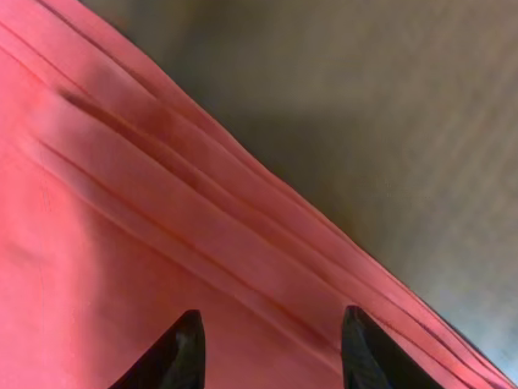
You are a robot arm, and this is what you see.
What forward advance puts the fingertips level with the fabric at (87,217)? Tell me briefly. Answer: Roughly 1.2 inches ahead of the tips.
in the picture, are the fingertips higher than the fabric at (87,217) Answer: No.
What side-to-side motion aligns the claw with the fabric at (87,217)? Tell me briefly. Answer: 2.1 inches left, approximately.
